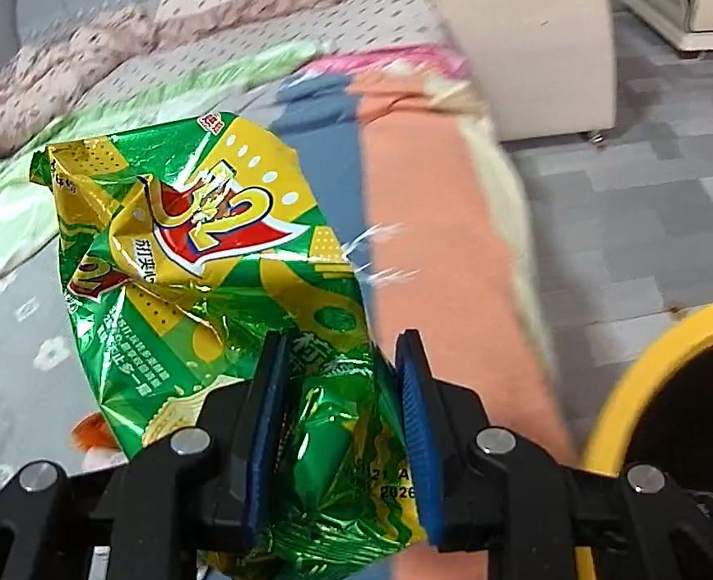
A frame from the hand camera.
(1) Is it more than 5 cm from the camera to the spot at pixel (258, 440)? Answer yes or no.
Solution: Yes.
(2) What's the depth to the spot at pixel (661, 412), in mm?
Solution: 265
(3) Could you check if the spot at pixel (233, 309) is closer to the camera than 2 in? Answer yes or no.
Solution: No.
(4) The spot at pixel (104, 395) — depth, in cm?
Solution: 12.5
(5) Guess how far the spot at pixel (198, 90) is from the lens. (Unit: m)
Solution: 1.038
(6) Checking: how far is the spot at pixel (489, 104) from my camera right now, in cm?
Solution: 124.1
